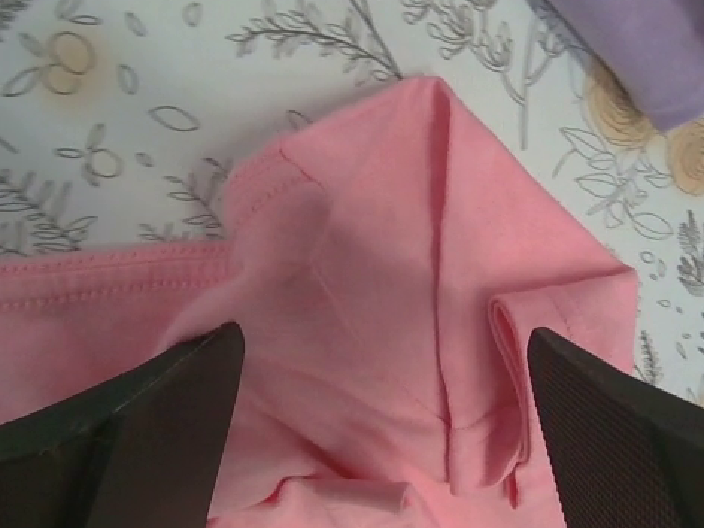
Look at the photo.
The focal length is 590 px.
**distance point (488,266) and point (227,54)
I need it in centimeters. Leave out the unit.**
9

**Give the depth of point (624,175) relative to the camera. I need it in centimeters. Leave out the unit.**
19

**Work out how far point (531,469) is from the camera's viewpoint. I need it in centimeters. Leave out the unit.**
19

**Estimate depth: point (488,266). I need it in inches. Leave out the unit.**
7

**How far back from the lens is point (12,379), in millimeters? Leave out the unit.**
137

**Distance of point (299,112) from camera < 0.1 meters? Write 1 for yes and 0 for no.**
0

